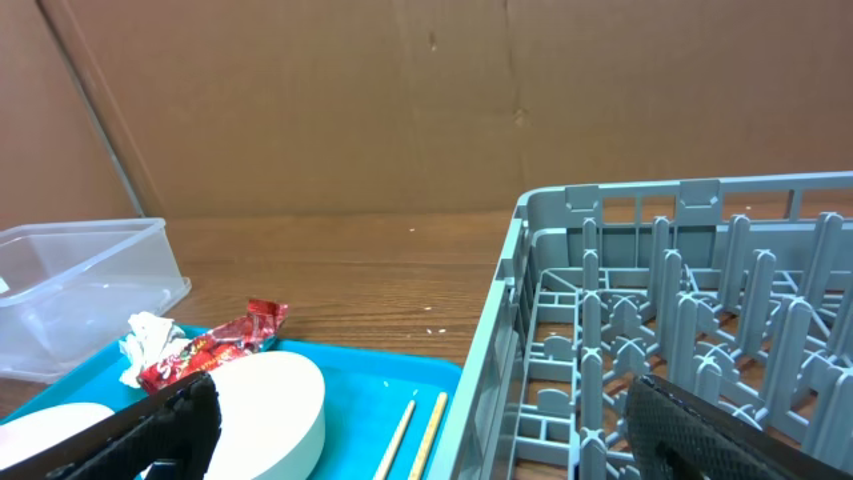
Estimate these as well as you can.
- the white tissue located at (155, 340) side relative to gripper (left/right): left
- end effector tip to the red wrapper distance (cm): 36.0
- hand lateral shift for the teal tray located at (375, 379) (cm; count left as positive): 4.1
- depth reading for the teal tray (cm): 36.3
- side shift to align with the grey dish rack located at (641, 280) (cm; positive means left): -20.3
